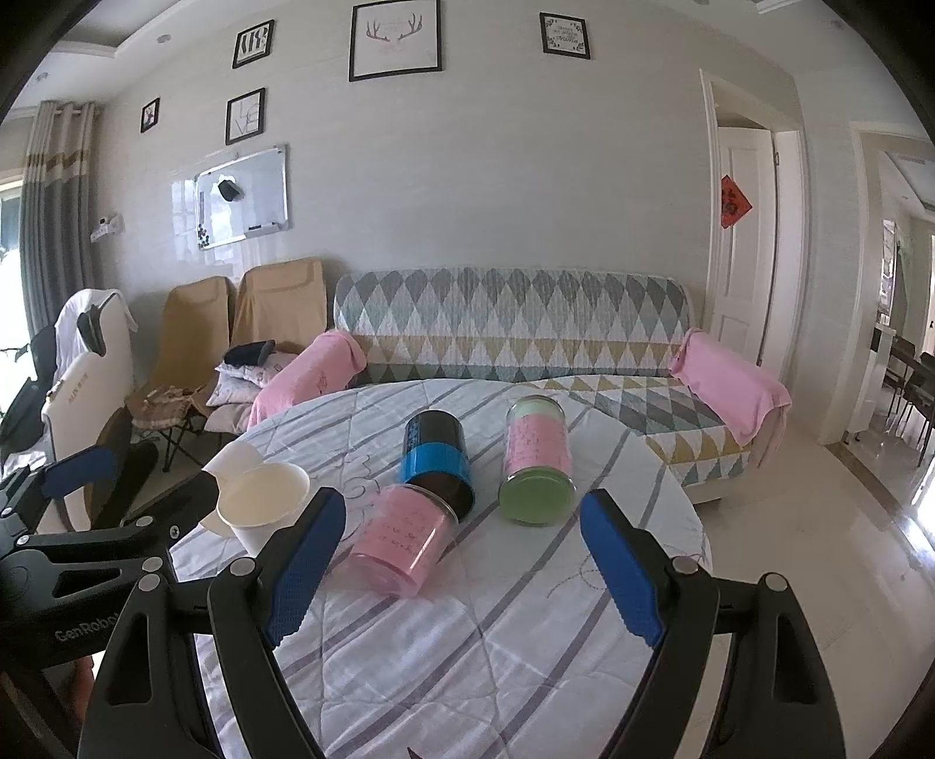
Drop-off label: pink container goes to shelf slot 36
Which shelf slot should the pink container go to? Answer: The pink container should go to shelf slot 36.
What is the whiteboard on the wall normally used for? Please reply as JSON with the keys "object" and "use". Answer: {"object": "whiteboard", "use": "writing or drawing notes with erasable markers"}
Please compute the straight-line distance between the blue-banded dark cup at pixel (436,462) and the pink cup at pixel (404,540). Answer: around 0.079 metres
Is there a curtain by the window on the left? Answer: Yes, a long grey curtain hangs there.
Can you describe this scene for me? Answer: This looks like a bright living room seen from behind a black gripper with blue pads. A few cup-like containers sit on a surface covered with a striped white cloth, and behind it are a diamond-patterned sofa and some tan chairs. Framed pictures hang on the pale wall, and a door stands to the right.
